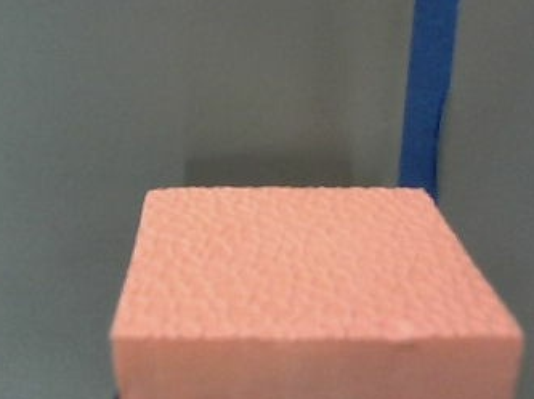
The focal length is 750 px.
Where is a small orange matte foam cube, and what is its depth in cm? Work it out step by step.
Location: (318, 350)
Opposite edges: (113, 348), (521, 348)
Size in the image = 521 - 113 = 408 px
True size ≈ 5.9 cm
Distance from the camera = focal length · true size / size in the image = 750 · 5.9 / 408 = 10.8 cm
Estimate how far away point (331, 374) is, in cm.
10.4
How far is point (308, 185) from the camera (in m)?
0.18
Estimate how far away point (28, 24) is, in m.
0.17
